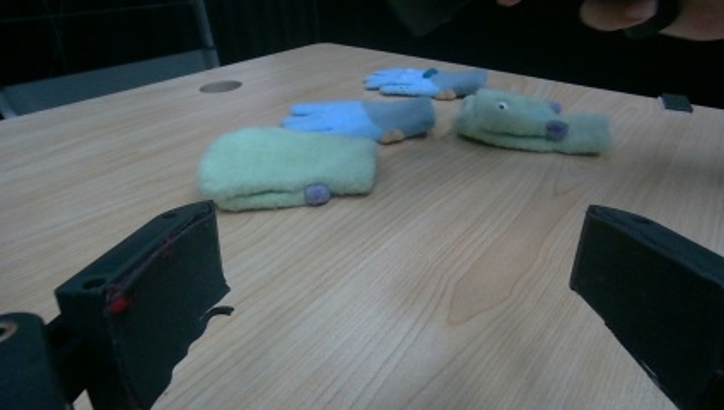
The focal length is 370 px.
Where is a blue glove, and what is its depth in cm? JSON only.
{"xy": [385, 122], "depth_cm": 30.8}
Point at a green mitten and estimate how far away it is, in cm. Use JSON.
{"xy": [270, 166], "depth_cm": 23.1}
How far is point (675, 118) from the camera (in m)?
0.334
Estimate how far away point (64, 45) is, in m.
1.410
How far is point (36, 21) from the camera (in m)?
1.340
